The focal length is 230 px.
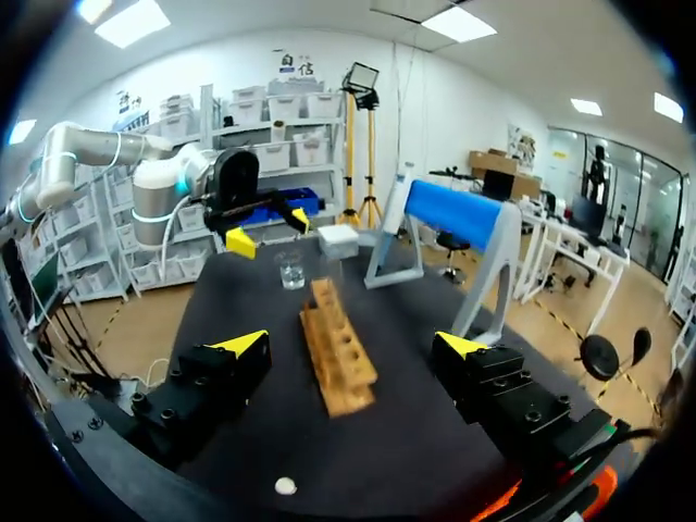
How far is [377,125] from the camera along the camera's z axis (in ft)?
7.642

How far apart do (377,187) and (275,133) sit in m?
1.465

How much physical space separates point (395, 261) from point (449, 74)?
327.8 centimetres

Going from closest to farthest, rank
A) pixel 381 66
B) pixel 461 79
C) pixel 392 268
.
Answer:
pixel 392 268 → pixel 381 66 → pixel 461 79

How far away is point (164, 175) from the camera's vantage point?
0.294 metres

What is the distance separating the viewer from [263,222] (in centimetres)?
184.3

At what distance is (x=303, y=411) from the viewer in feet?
0.890

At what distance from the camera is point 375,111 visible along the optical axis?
7.382ft

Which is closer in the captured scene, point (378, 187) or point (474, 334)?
point (474, 334)

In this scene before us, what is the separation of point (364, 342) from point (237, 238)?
287 mm

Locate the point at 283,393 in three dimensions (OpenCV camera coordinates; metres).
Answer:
(-0.108, 0.215, 0.299)

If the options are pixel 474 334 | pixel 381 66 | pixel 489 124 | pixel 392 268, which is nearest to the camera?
pixel 474 334

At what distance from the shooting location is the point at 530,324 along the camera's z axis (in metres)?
1.317

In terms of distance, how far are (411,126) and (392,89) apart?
53.8 cm

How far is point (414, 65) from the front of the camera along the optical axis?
211.9 centimetres

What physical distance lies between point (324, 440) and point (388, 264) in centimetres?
50.8

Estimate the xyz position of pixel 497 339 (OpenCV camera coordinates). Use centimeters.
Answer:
(28.2, 16.5, 36.0)

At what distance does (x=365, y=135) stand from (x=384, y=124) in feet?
0.947

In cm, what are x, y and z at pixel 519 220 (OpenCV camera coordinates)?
(21.3, -4.4, 23.5)

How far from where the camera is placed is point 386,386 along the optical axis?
311 millimetres

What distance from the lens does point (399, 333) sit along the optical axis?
0.419 meters

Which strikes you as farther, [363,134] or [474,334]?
[363,134]

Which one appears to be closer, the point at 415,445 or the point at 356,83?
the point at 415,445
